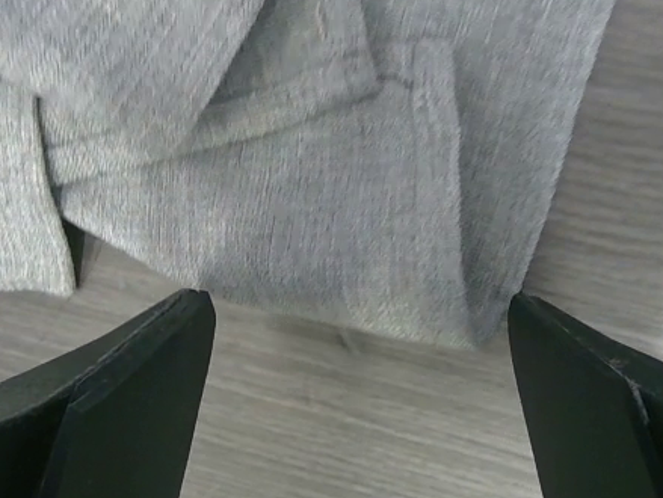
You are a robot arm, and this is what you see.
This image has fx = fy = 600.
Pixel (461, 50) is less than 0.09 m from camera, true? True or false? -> false
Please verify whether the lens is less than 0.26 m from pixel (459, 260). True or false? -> true
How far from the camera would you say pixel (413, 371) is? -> 0.168 m
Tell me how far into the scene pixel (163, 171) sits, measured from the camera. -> 0.157 m
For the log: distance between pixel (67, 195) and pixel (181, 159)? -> 0.037 m
